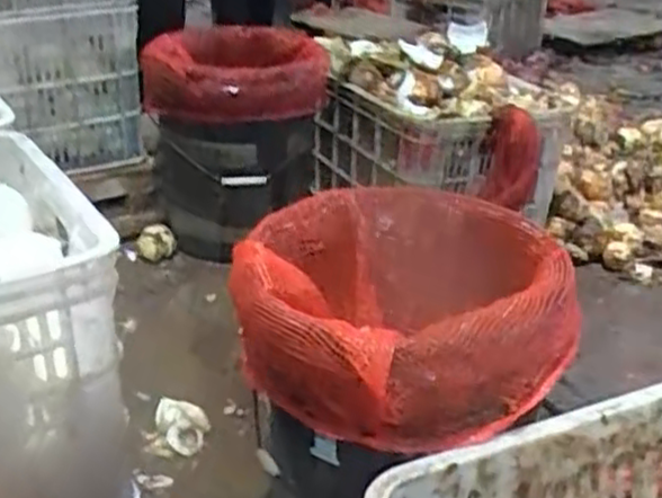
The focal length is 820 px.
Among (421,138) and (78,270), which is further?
(421,138)

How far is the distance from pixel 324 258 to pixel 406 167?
67.0 centimetres

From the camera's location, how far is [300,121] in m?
1.41

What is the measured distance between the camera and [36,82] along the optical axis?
4.636 ft

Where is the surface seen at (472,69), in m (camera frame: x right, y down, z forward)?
(0.270, -0.343, 1.576)

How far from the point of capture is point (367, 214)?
86.5 cm

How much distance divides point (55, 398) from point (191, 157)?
0.83 m

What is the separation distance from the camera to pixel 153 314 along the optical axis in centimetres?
134.2

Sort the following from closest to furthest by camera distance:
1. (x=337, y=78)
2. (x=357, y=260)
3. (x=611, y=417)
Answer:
(x=611, y=417), (x=357, y=260), (x=337, y=78)

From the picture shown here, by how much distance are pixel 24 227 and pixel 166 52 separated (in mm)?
665

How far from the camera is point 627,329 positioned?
1354 mm

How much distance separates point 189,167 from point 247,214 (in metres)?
0.13

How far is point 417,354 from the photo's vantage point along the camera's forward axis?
65.3cm

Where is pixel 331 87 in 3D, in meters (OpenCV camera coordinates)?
(0.001, -0.311, 1.590)

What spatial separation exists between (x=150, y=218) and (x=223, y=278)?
0.19 meters

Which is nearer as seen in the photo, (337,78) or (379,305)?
(379,305)

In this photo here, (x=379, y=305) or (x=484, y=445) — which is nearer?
(x=484, y=445)

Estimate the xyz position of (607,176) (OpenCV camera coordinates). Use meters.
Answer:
(0.579, -0.152, 1.724)

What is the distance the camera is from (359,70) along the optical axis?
1541 mm

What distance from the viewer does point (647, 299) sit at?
1442 mm

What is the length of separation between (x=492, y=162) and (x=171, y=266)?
60.1 centimetres

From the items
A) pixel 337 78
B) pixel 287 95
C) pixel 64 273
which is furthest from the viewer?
pixel 337 78

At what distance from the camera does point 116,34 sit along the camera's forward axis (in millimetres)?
1400
